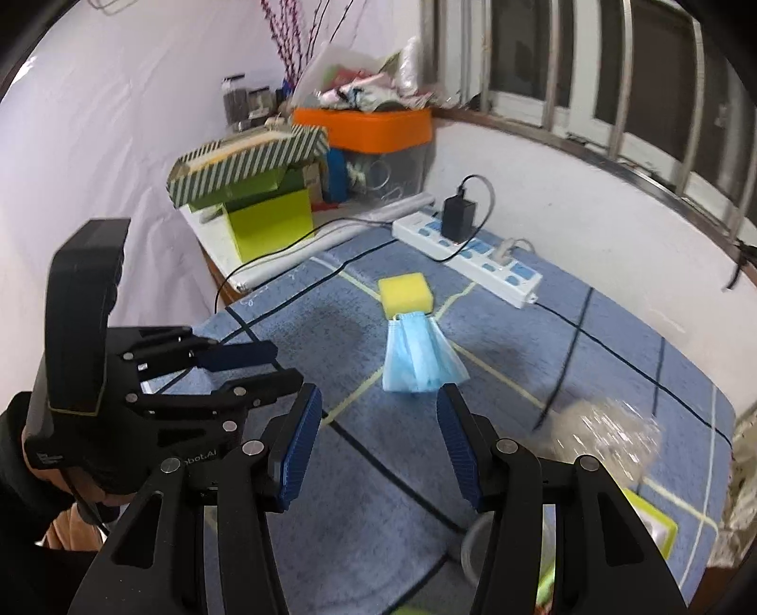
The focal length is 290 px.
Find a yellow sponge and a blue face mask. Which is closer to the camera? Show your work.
Yellow sponge: at (406, 293), depth ≈ 34.2 cm
Blue face mask: at (421, 362), depth ≈ 27.1 cm
Depths: 27.1 < 34.2
Closer to the camera: blue face mask
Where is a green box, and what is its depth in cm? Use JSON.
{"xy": [266, 227], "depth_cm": 44.6}
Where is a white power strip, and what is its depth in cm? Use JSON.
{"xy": [511, 280], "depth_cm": 37.6}
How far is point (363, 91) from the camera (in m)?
0.404
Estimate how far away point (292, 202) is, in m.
0.448
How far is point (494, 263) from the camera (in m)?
0.407
